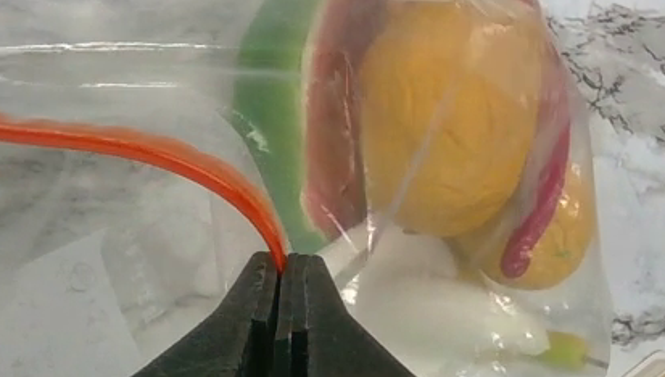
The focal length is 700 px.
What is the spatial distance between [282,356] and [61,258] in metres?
0.252

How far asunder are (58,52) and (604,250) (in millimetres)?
280

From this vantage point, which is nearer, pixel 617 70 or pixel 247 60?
pixel 247 60

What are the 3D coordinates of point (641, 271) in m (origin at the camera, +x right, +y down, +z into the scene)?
(0.159, 0.043, 0.362)

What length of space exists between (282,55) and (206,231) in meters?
0.089

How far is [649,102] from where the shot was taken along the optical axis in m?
0.353

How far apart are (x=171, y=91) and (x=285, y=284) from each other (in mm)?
216

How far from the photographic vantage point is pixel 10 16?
301 mm

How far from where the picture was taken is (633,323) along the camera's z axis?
36.4cm

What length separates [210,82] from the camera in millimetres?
322

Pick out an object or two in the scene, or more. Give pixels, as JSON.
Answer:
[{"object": "fake food", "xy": [453, 113]}, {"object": "orange-red zip strip", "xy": [50, 132]}]

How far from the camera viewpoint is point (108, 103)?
312 millimetres

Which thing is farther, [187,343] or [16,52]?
[16,52]

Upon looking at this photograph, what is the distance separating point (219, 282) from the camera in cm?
32.8

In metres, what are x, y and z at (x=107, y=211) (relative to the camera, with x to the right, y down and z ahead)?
(-0.103, 0.011, 0.316)

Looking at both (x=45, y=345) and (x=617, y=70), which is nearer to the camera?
(x=45, y=345)

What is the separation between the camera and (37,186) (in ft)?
1.017

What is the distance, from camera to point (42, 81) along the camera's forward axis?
1.004 ft
